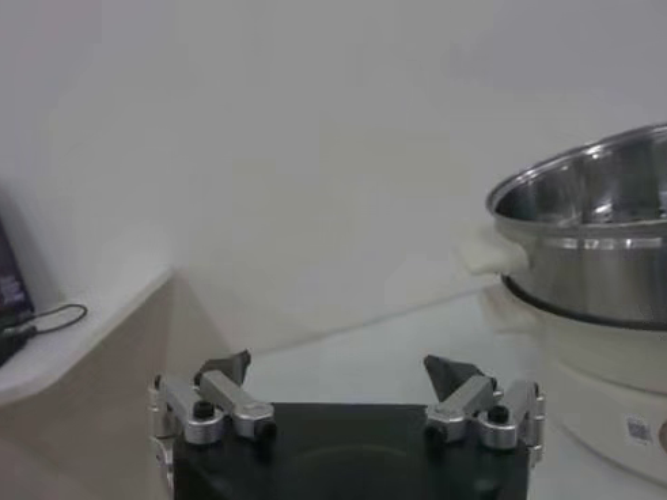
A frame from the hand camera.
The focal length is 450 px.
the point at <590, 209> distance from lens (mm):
496
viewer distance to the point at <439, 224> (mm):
717
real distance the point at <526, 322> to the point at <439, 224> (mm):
348
